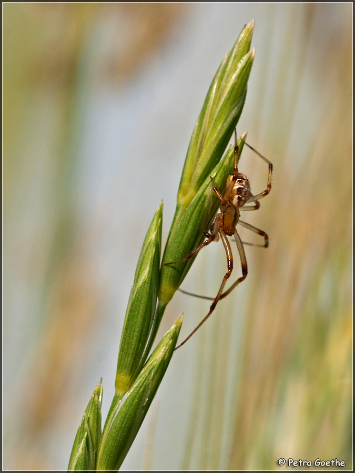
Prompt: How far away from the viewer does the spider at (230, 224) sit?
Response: Roughly 4 centimetres from the viewpoint.

